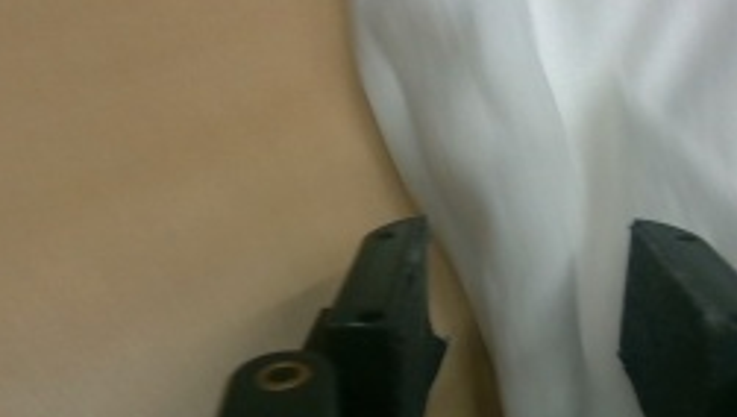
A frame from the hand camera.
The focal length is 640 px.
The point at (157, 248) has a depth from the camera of 14.3 centimeters.
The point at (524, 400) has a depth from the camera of 10.5 centimeters.
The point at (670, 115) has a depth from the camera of 15.9 centimeters.
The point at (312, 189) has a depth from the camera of 15.0 centimeters.
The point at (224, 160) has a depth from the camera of 15.5 centimeters.
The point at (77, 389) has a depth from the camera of 12.7 centimeters.
